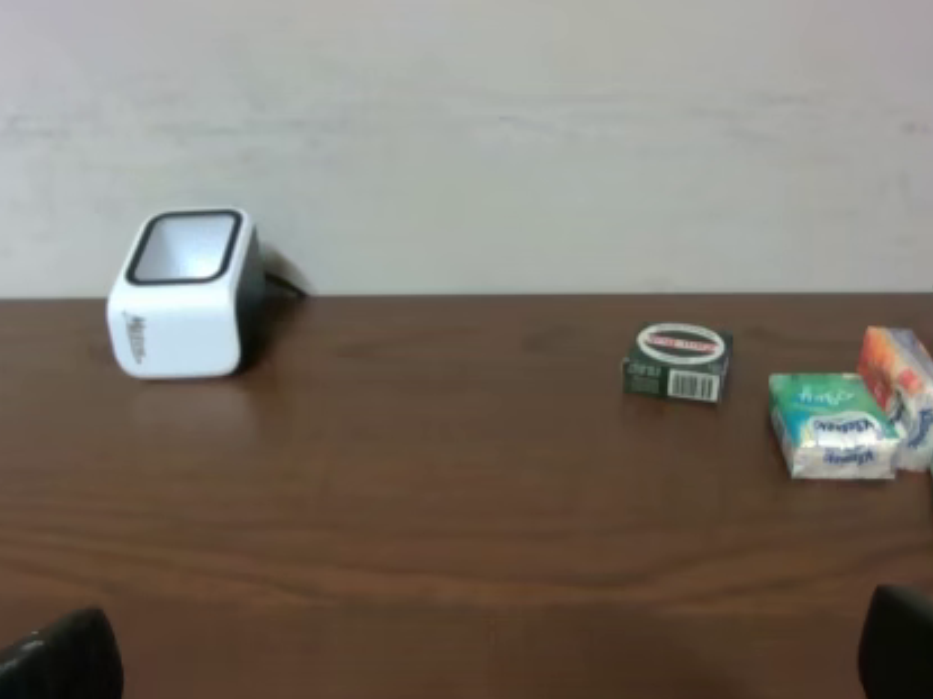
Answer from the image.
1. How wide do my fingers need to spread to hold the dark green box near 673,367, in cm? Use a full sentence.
For the dark green box near 673,367, the width is 6.0cm.
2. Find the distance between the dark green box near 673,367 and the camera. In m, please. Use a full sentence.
Measured from the camera, the dark green box near 673,367 is 0.455m away.
